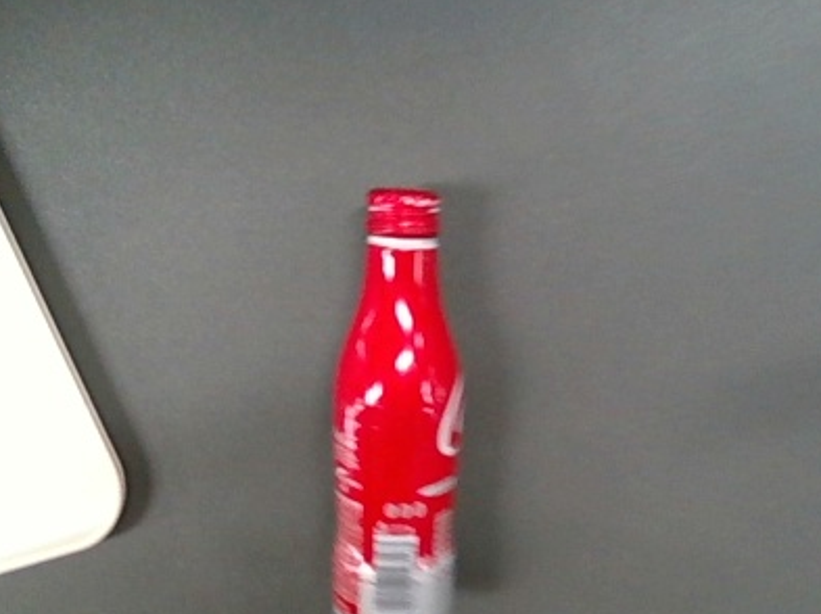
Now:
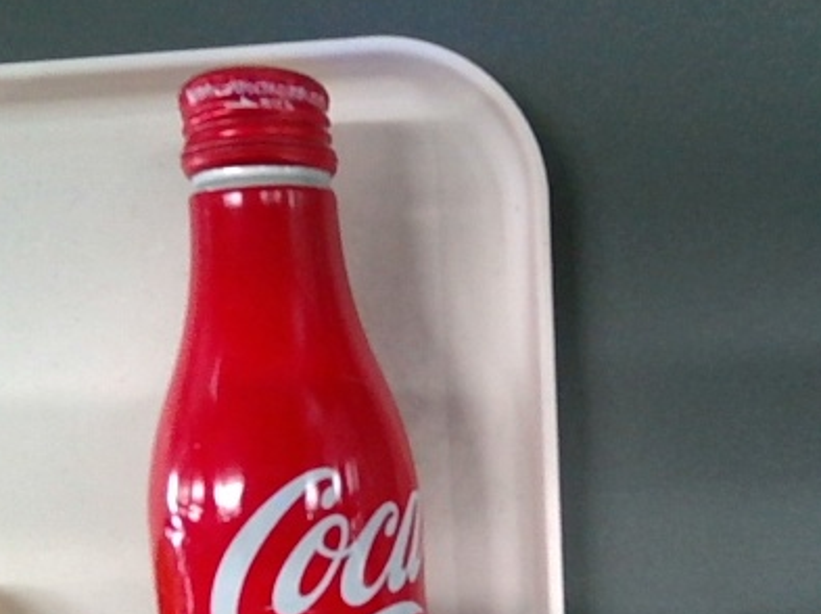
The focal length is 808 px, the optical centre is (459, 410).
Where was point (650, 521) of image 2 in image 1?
[40, 167]
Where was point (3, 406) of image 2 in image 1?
out of view
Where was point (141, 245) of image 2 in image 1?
out of view
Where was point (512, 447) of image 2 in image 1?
out of view
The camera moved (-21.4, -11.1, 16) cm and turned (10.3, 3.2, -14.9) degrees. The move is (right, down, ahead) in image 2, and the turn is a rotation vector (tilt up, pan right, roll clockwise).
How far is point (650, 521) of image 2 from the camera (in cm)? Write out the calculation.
Match in image 1: (40, 167)
Lens distortion: small
Corrected for the turn = (40, 167) rotated by (-10.3, -3.2, 14.9) degrees = (61, 211)
Parallax in x = 61 - 650 = -589 px
Pixels from centre = 61 - 459 = -398 px
Depth = (focal length * move right - pixels from centre * move ahead) / parallax = (808 * (-21.4) - (-398) * 16) / (-589) = (-17291.2 - (-6368)) / (-589) = -10923.2 / (-589) = 18.5 cm
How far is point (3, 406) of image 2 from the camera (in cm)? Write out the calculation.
Match in image 1: out of view, so can't triangulate
Estimated depth ~ 18.9 cm
